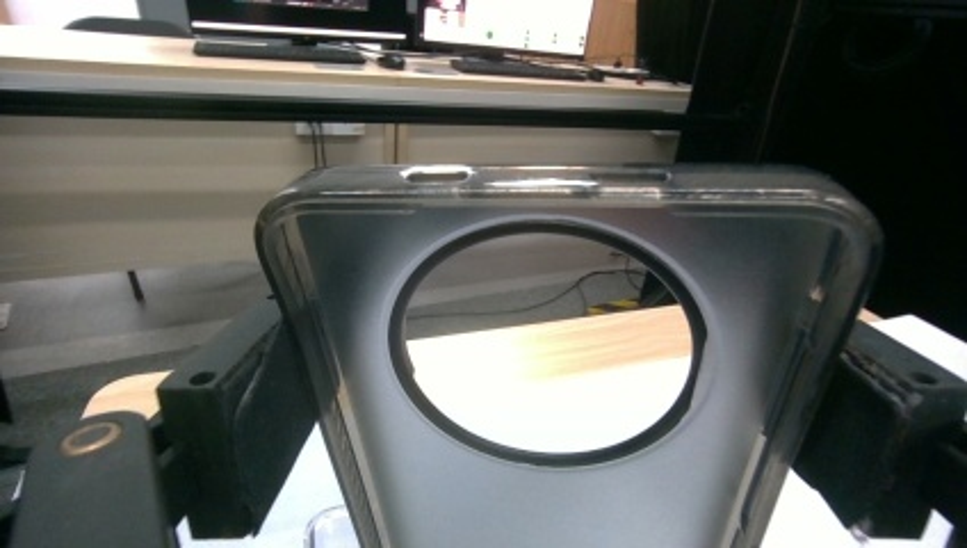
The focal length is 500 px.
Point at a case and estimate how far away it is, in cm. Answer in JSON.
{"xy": [753, 236], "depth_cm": 6.3}
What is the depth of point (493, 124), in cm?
104.0
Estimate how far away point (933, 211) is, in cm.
114.3
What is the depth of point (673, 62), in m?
1.909
